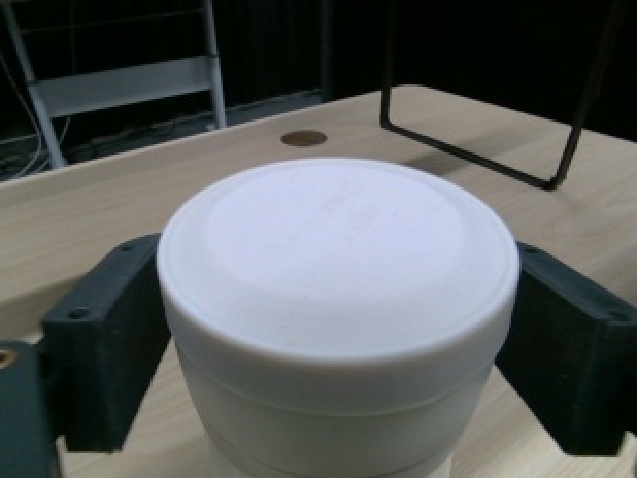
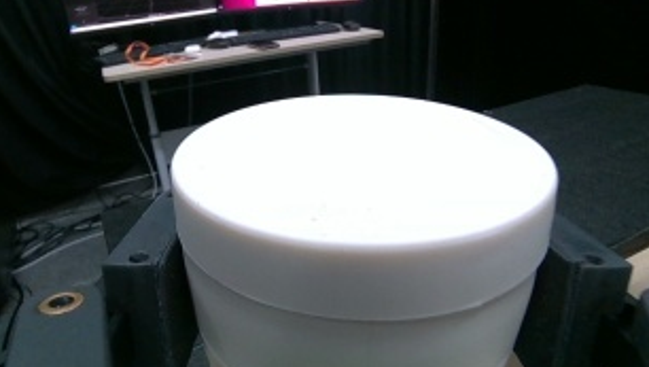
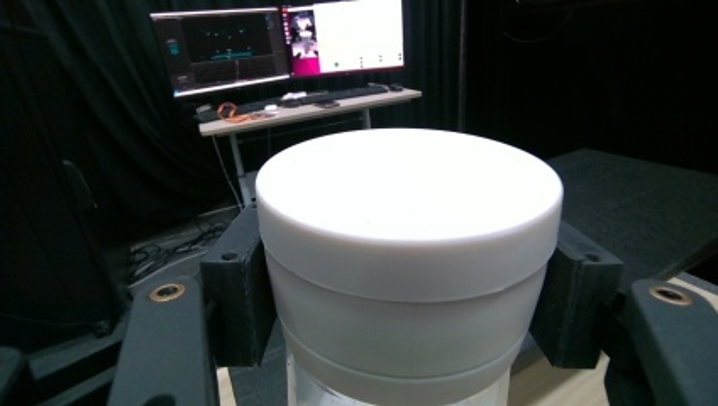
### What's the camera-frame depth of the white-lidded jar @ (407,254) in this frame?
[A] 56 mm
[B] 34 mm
[A]

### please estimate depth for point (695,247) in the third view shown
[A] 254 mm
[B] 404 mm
[A]

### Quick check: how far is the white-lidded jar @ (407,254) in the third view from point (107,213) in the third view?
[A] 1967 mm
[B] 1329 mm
[A]

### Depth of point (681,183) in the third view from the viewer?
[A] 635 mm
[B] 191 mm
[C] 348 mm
[C]

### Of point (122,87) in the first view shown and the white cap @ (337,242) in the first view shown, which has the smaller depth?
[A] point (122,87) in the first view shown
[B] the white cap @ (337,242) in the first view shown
[B]

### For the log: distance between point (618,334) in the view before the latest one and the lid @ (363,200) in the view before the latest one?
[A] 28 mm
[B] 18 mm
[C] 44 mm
[C]

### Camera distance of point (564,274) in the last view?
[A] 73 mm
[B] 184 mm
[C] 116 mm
[A]

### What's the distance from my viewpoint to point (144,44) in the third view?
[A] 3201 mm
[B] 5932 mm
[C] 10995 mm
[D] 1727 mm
[D]

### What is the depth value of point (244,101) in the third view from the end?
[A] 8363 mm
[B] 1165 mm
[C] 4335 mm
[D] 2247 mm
[D]

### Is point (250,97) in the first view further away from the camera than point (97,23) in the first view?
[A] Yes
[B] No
[A]

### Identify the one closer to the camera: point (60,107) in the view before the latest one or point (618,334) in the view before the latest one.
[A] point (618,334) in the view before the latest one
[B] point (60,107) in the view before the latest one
[A]

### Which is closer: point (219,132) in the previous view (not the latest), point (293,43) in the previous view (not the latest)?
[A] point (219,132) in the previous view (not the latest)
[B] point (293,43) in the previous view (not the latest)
[A]

